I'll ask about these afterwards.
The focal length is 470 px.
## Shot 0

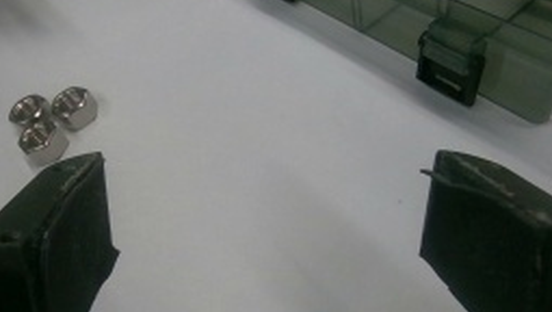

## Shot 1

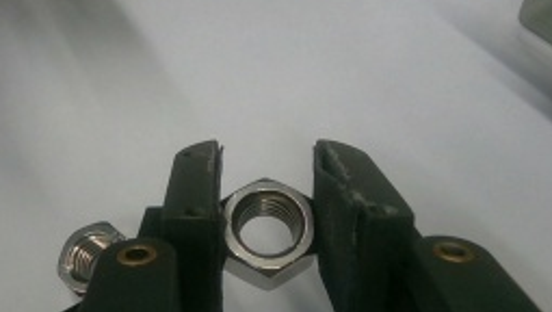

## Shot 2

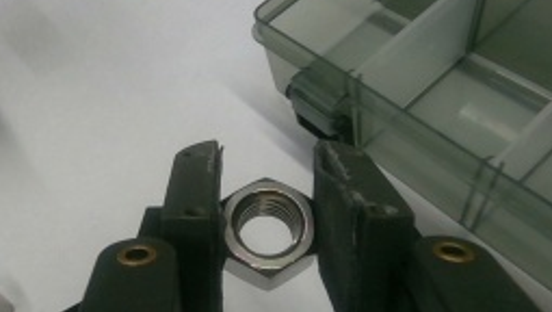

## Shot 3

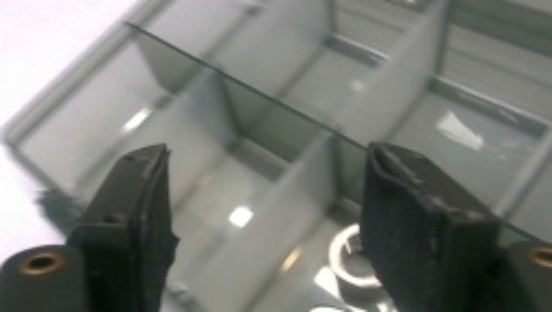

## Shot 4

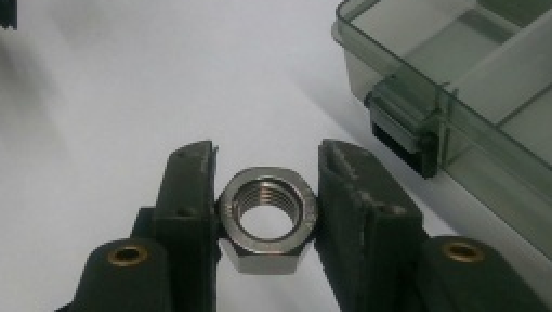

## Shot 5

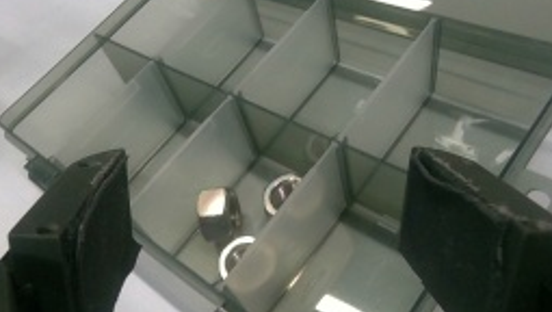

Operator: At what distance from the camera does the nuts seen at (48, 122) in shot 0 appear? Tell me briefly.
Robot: Roughly 23.7 cm from the viewpoint.
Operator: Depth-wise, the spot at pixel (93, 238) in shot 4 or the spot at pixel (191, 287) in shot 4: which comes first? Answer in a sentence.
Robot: The spot at pixel (191, 287) in shot 4 is in front.
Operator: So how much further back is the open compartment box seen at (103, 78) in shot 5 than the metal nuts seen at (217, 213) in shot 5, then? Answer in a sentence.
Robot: The open compartment box seen at (103, 78) in shot 5 sits 6.4 cm further back.
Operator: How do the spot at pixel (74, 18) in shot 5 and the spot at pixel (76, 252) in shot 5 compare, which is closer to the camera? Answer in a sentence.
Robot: The nearer one is the spot at pixel (76, 252) in shot 5.
